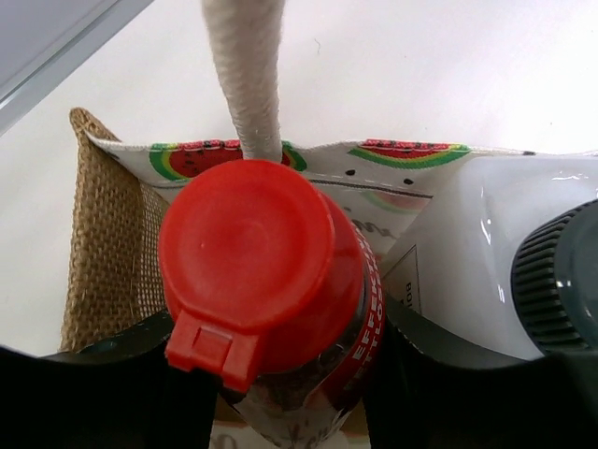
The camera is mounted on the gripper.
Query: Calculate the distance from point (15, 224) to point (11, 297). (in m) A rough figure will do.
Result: approximately 0.05 meters
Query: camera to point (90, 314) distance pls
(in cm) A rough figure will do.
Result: approximately 9 centimeters
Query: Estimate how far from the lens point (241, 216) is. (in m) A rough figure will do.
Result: approximately 0.07 meters
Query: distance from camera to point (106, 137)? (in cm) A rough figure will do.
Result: approximately 10 centimeters
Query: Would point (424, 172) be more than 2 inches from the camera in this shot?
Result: yes
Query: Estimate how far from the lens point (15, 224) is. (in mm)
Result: approximately 262 millimeters
